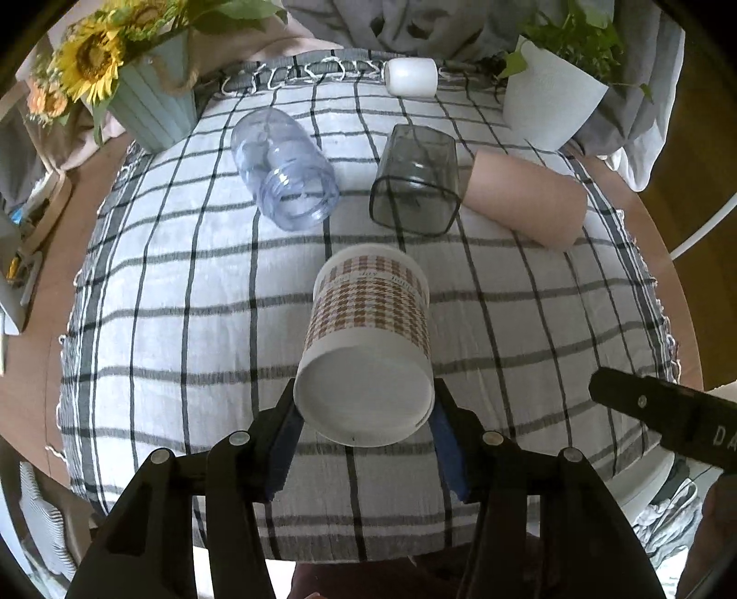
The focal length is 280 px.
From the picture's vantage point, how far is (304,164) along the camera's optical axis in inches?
6.79

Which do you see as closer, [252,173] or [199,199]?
[252,173]

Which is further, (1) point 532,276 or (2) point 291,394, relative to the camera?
(1) point 532,276

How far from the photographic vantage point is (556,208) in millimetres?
182

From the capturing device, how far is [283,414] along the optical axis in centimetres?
8.8

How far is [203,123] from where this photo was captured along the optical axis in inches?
11.50

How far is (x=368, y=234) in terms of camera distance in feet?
0.73

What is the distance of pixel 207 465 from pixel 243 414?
12.0 cm

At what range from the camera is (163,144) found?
267 millimetres

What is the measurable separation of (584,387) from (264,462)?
0.814 feet

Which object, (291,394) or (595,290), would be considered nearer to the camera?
(291,394)

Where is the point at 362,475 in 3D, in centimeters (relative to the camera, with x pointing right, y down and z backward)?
(-0.2, 10.6, -16.1)

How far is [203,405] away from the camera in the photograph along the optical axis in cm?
17.0

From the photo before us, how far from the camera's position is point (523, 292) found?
21.3 cm

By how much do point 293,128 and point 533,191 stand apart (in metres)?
0.20

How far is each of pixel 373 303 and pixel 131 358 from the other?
21.9 centimetres

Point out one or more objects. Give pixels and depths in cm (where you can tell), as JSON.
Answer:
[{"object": "paper cup", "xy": [368, 318], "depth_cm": 9.5}, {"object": "clear plastic jar", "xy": [283, 178]}, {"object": "peach cup", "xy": [525, 202], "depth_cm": 19.3}, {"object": "white plant pot", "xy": [548, 103], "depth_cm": 21.8}, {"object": "checked tablecloth", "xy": [184, 284], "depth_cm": 20.1}, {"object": "white cup", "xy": [411, 77], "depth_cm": 27.7}]

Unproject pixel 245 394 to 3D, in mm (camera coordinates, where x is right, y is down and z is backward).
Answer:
(-82, 56, -175)
